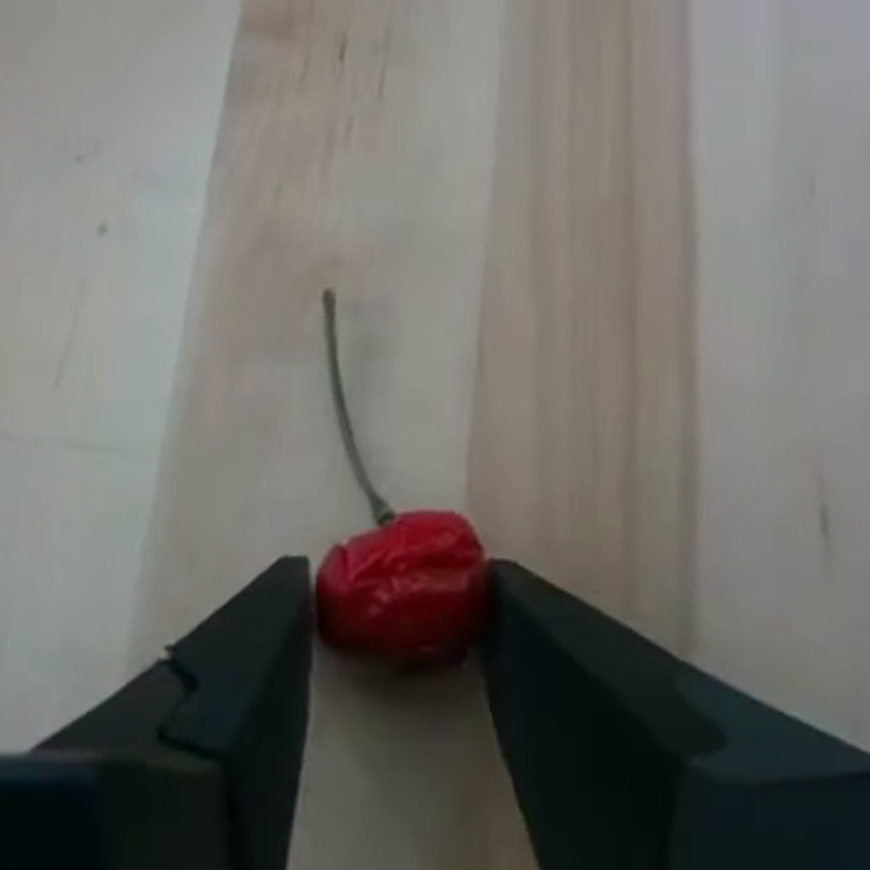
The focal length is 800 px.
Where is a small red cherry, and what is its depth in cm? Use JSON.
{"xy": [396, 589], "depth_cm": 10.1}
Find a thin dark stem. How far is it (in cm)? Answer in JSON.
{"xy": [349, 423], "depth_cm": 11.7}
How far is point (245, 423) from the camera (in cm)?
11.6
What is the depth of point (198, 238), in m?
0.12
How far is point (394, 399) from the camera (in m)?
0.12
